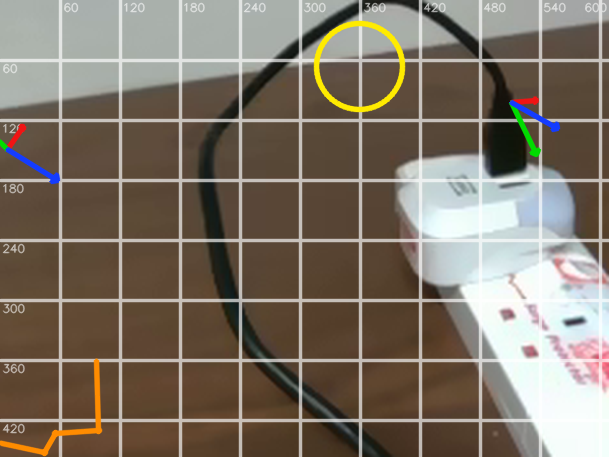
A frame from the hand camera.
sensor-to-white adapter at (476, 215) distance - 34.2 cm
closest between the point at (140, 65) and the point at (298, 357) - the point at (298, 357)
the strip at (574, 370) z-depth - 30.5 cm
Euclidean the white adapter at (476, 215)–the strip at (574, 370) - 7.2 cm
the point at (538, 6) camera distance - 63.2 cm
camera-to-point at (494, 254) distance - 34.8 cm
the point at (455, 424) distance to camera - 31.7 cm
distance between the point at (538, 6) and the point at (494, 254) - 34.8 cm
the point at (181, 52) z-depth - 60.4 cm
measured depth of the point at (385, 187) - 46.3 cm
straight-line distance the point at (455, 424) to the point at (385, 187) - 17.4 cm
